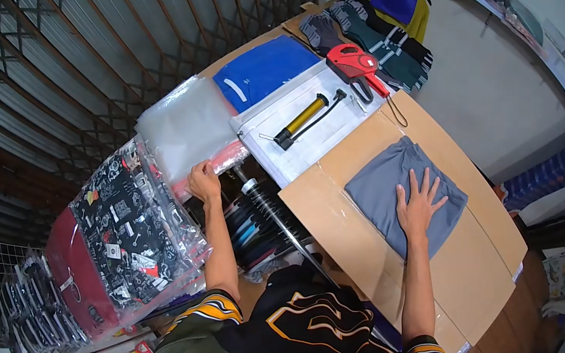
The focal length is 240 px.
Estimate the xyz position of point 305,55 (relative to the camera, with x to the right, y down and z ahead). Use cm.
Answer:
(9.1, -45.9, 81.1)

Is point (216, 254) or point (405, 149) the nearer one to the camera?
point (216, 254)

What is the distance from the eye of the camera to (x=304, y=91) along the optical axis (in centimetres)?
66.8

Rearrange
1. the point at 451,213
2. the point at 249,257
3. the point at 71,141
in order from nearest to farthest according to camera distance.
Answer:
the point at 451,213, the point at 249,257, the point at 71,141

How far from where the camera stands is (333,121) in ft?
2.099

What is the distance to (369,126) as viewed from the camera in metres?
0.618

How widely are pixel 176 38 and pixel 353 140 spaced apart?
4.293ft

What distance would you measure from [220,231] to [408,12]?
134.3 cm

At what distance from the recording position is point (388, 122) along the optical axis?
612 mm

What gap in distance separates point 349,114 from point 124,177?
635mm

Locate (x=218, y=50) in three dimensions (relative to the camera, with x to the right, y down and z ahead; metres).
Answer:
(-0.484, -0.950, 1.545)

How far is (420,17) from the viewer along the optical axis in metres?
0.898

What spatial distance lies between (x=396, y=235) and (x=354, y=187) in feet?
0.528

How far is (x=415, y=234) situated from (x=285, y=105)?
1.627ft

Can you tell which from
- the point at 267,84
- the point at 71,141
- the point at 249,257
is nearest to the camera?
the point at 267,84

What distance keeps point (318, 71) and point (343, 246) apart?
52.5 cm

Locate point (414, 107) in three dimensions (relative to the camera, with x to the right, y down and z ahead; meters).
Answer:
(0.400, -0.206, 0.609)

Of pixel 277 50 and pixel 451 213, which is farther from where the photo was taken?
pixel 277 50

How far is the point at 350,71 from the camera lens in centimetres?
63.1

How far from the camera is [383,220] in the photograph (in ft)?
1.735

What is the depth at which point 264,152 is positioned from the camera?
621 millimetres

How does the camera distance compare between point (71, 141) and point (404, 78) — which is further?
point (71, 141)

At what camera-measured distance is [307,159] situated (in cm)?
61.3
